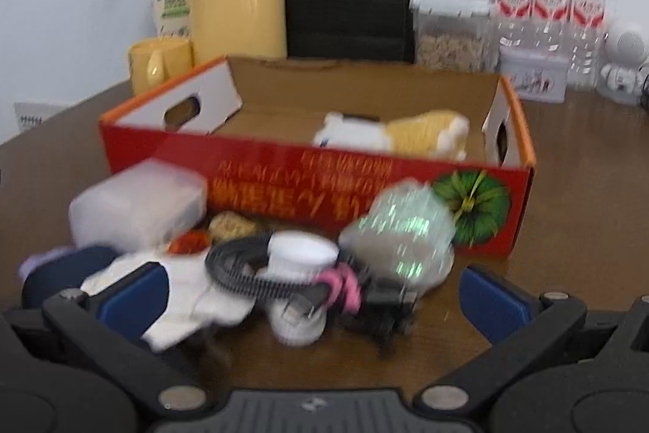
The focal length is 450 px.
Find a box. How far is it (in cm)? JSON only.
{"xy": [240, 121], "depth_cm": 51.8}
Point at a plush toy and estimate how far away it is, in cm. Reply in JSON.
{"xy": [440, 132], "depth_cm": 33.1}
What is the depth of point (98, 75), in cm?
104.8
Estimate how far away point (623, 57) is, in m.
0.577
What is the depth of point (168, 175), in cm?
31.4
